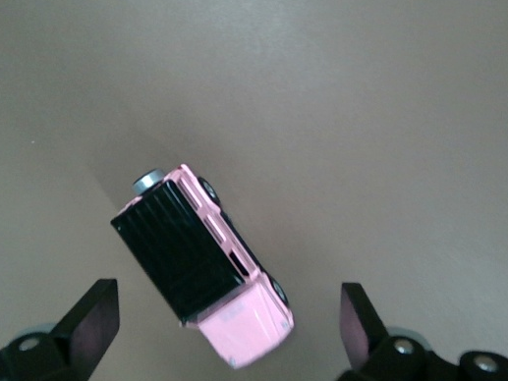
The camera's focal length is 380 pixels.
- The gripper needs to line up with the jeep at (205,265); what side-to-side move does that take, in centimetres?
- 1.6 cm left
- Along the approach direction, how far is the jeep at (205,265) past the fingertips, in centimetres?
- 3.1 cm
